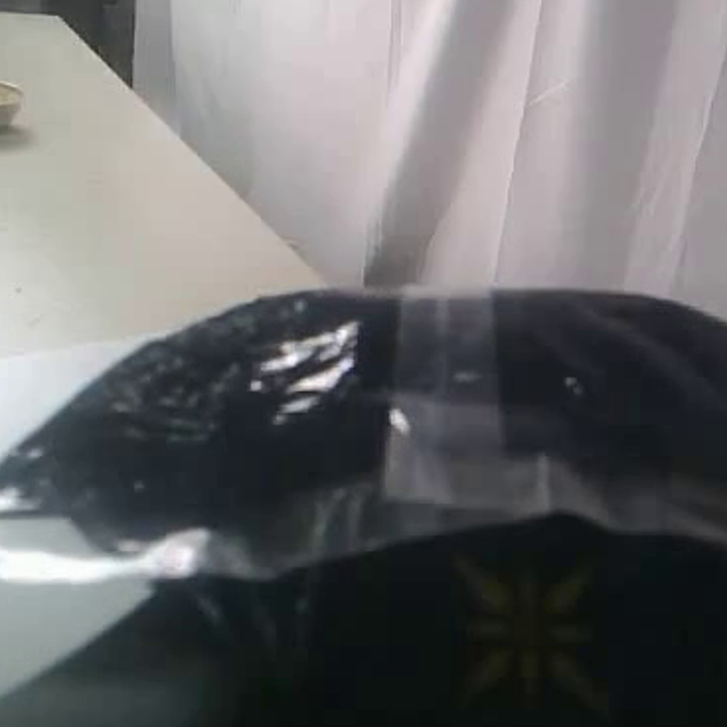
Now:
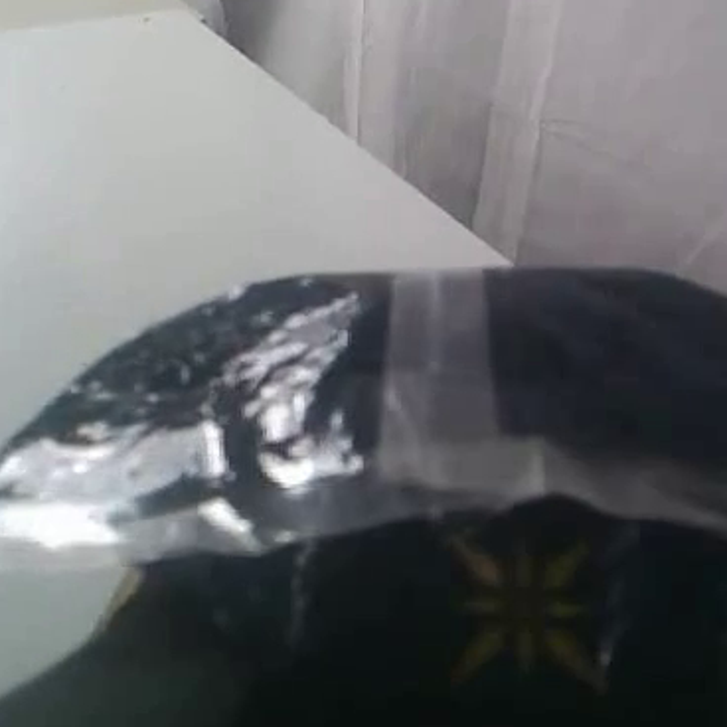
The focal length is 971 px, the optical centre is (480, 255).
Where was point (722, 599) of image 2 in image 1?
on the gripper
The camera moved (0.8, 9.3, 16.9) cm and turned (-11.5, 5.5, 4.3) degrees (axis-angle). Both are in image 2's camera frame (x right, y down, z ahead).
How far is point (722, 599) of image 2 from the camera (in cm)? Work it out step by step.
Match in image 1: it moves with the camera, so can't triangulate
Depth by eye ~ 8.3 cm
